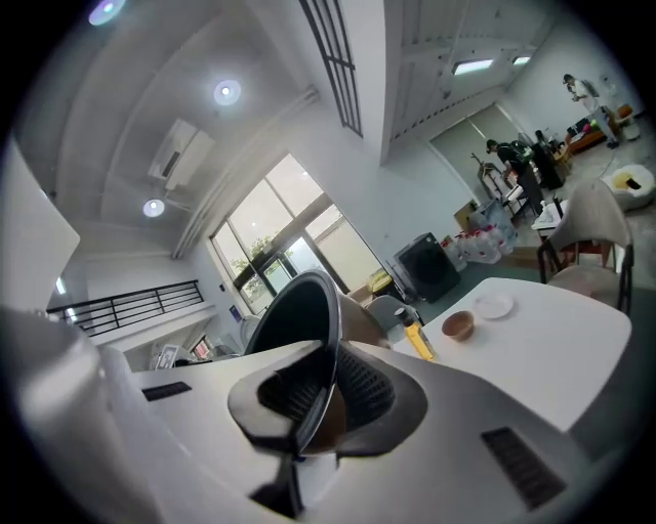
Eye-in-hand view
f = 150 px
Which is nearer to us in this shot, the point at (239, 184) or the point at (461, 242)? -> point at (461, 242)
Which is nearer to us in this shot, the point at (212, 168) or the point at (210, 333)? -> point at (212, 168)
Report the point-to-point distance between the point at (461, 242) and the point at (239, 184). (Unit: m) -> 5.60
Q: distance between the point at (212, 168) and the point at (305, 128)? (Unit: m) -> 2.73
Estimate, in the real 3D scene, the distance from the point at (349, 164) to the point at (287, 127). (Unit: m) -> 2.23
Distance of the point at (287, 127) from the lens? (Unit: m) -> 3.35
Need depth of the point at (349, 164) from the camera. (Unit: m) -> 3.10
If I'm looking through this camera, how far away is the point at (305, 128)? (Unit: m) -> 3.28
